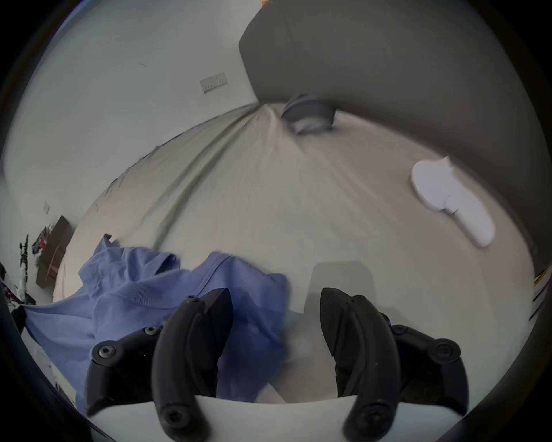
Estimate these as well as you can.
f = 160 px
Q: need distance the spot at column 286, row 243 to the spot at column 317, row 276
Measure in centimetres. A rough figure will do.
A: That's roughly 4 centimetres.
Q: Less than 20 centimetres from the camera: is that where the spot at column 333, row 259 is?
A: Yep
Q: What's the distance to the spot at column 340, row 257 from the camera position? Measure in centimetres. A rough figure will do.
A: 12 centimetres or so.
